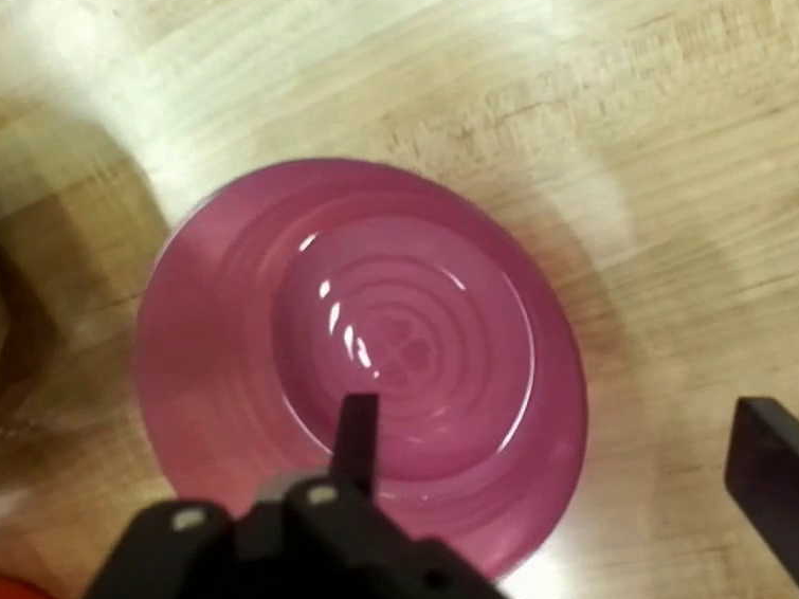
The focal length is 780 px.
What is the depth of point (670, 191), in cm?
20.4
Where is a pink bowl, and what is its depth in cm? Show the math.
Location: (344, 286)
Edge pixels: (143, 298), (586, 408)
Size in pixels = sqrt((586 - 143)^2 + (408 - 298)^2) = 456 px
True size ≈ 13.2 cm
Depth = focal length * true size / size in pixels = 780 * 13.2 / 456 = 22.6 cm
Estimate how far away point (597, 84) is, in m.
0.203
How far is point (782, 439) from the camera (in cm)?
14.2
